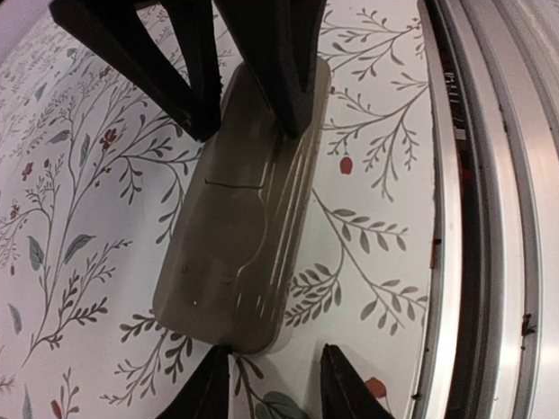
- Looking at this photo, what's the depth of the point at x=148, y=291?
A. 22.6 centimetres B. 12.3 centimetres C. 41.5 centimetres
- B
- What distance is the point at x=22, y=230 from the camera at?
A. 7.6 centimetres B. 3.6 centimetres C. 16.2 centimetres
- C
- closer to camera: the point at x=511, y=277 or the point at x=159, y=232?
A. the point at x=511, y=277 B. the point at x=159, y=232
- A
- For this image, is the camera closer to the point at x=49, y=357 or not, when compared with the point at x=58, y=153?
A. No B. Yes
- B
